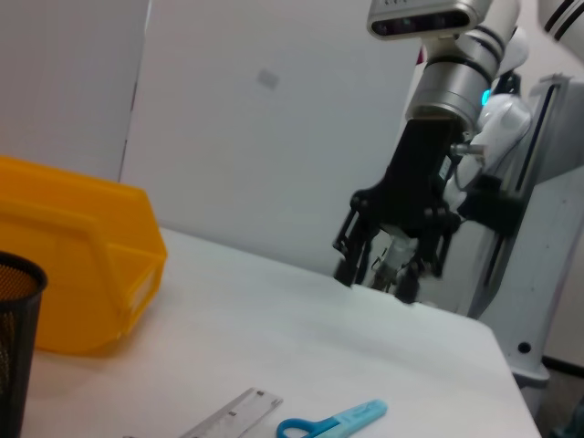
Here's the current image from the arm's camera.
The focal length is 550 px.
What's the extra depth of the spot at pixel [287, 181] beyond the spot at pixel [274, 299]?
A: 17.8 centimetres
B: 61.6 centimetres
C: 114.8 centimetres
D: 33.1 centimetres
A
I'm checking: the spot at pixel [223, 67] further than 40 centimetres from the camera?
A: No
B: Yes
B
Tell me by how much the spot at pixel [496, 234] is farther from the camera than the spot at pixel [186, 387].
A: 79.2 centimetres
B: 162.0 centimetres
B
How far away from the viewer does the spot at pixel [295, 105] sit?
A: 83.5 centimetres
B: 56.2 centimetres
A
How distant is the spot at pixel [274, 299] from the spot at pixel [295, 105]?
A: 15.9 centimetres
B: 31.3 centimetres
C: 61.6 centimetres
B
